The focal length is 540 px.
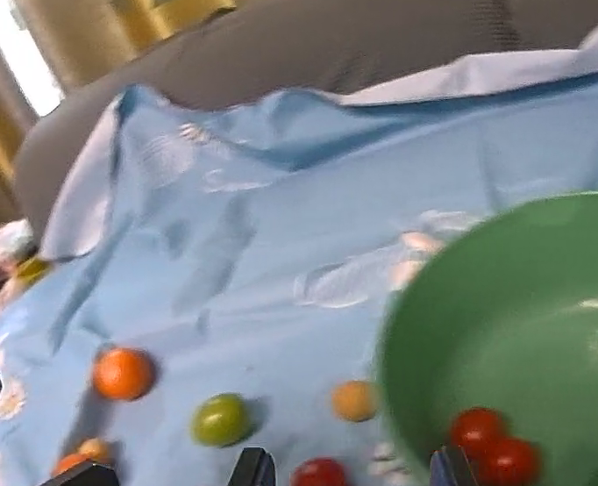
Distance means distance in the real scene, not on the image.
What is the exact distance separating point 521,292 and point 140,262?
45.0 cm

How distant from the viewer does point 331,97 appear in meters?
0.613

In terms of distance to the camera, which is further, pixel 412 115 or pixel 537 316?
pixel 412 115

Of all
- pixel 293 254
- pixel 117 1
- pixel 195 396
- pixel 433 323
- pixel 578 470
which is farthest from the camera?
pixel 117 1

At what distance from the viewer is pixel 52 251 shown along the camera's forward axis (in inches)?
30.76

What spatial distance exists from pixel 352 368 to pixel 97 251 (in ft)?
1.424

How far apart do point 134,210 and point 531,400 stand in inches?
21.82

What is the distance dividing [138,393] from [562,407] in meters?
0.329

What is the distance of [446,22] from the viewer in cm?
58.6

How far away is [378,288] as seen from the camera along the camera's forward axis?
38.1 cm

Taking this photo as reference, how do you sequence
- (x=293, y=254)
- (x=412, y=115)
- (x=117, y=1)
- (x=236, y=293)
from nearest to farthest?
(x=236, y=293)
(x=293, y=254)
(x=412, y=115)
(x=117, y=1)

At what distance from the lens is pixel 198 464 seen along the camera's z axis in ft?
1.122

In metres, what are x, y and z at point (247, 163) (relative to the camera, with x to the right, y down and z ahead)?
(-0.065, -0.100, 0.674)

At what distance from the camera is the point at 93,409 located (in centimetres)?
41.4

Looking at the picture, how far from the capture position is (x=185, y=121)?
0.684m

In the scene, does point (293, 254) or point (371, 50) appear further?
point (371, 50)

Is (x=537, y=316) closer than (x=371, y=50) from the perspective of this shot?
Yes

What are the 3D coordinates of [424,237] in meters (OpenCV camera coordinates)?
(0.091, -0.005, 0.387)

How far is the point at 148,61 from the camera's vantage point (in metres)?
0.731

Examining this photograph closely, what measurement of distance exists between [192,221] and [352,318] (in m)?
0.320

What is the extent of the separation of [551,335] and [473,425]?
0.080 meters

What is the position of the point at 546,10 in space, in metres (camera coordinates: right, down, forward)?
(0.273, -0.278, 0.537)

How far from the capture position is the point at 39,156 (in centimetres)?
77.9
